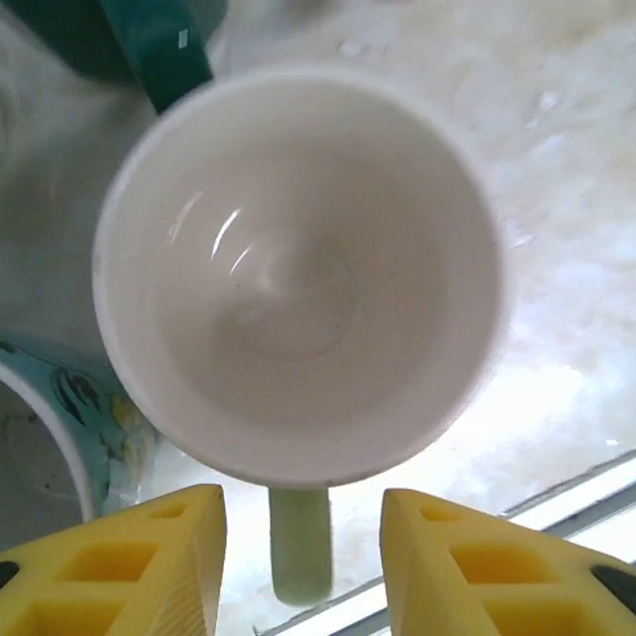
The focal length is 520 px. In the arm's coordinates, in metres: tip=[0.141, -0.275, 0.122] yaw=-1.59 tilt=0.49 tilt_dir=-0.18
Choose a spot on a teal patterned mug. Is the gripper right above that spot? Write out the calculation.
Teal patterned mug: pixel (85, 412)
Going straight down, the gripper lands at: (302, 505)
Gap right in the picture ≈ -0.044 m
Gap up in the picture ≈ 0.016 m
Picture right, in the arm's axes = (cos(yaw), sin(yaw)) = (cos(-1.59), sin(-1.59)) = (-0.019, -1.000)
Picture up, in the arm's axes = (-sin(yaw), cos(yaw)) = (1.000, -0.019)
Move = gap right × picture right + gap up × picture up = -0.044 × (-0.019, -1.000) + 0.016 × (1.000, -0.019) = (0.017, 0.044) m
Goal = tip + move = (0.141, -0.275) + (0.017, 0.044) = (0.158, -0.231) m
Distance to move = √(0.017² + 0.044²) = 0.047 m
Lined up (within 0.02 m)? 0.047 ≥ 0.02, so no
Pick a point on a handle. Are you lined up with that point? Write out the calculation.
Handle: pixel (298, 558)
Going straight down, the gripper lands at: (302, 505)
Gap right in the picture ≈ 0.000 m
Gap up in the picture ≈ -0.015 m
Picture right, in the arm's axes = (cos(yaw), sin(yaw)) = (cos(-1.59), sin(-1.59)) = (-0.019, -1.000)
Picture up, in the arm's axes = (-sin(yaw), cos(yaw)) = (1.000, -0.019)
Move = gap right × picture right + gap up × picture up = 0.000 × (-0.019, -1.000) + (-0.015) × (1.000, -0.019) = (-0.015, 0.000) m
Goal = tip + move = (0.141, -0.275) + (-0.015, 0.000) = (0.126, -0.275) m
Distance to move = √((-0.015)² + 0.000²) = 0.015 m
Lined up (within 0.02 m)? 0.015 < 0.02, so yes
